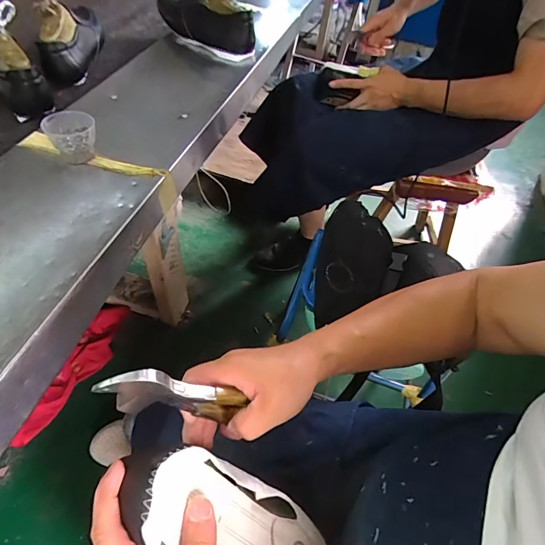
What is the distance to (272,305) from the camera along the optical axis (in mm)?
1227

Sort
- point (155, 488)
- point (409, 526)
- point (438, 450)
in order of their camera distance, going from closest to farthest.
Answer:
point (155, 488) < point (409, 526) < point (438, 450)

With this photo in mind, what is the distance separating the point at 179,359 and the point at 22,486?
0.462 meters

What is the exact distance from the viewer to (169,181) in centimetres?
53.5

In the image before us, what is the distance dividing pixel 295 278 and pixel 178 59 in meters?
0.728

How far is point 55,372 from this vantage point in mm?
377

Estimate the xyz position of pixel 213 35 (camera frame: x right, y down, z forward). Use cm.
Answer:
(-12.3, -49.3, 77.4)

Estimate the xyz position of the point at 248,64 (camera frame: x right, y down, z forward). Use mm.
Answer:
(-49, -427, 765)

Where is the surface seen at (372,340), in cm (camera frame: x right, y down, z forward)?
(9.8, 6.7, 36.6)

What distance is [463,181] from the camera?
101.8 centimetres

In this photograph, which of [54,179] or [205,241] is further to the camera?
[205,241]

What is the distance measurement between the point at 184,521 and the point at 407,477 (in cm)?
19.7

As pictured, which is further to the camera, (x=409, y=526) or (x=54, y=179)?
(x=54, y=179)

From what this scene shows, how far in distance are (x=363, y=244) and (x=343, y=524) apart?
1.510 ft

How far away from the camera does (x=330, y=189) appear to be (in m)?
1.019

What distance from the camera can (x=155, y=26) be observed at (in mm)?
953

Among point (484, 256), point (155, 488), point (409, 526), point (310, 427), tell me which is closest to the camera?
point (155, 488)

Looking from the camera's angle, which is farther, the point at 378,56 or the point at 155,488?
the point at 378,56

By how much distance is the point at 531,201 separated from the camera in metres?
1.774

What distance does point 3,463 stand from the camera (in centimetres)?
89.1

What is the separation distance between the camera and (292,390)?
0.325 metres

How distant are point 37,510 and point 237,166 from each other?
1.230 metres

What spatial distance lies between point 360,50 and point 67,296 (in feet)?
3.039
